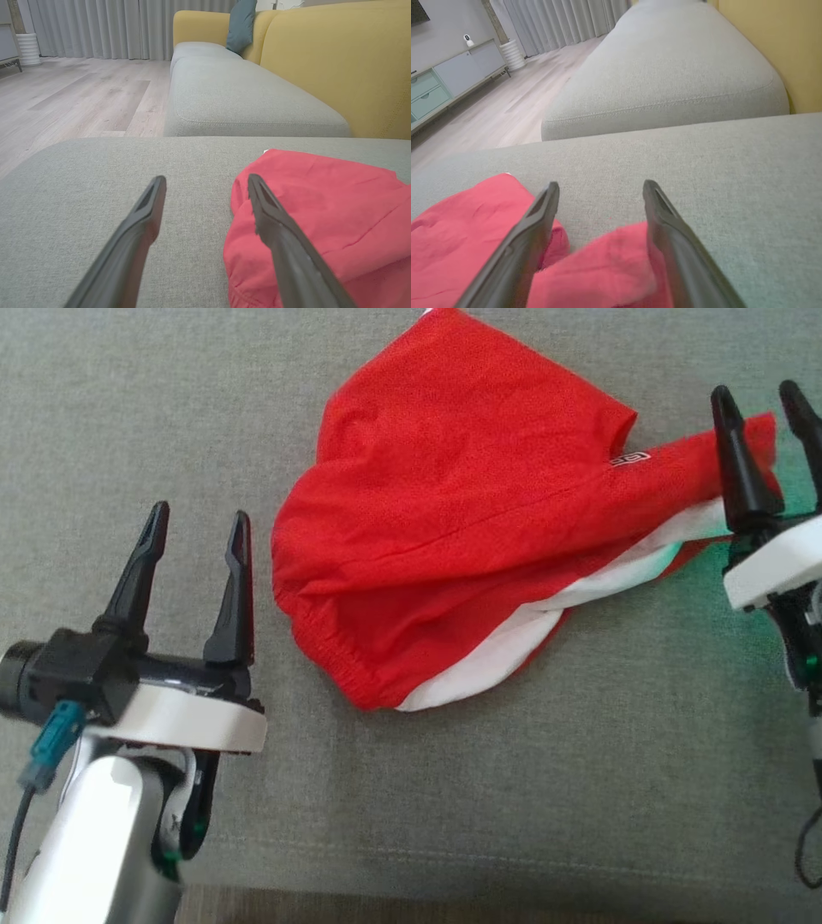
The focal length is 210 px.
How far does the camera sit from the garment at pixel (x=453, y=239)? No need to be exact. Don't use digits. seventeen centimetres
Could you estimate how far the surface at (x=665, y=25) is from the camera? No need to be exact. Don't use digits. eighty-six centimetres
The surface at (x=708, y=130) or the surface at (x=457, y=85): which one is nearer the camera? the surface at (x=708, y=130)
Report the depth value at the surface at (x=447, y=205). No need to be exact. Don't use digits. twenty-one centimetres
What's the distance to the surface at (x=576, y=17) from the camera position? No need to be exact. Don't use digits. three hundred twenty-eight centimetres
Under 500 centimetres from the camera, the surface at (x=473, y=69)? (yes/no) yes
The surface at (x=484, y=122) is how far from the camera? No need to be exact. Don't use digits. one hundred seventy centimetres
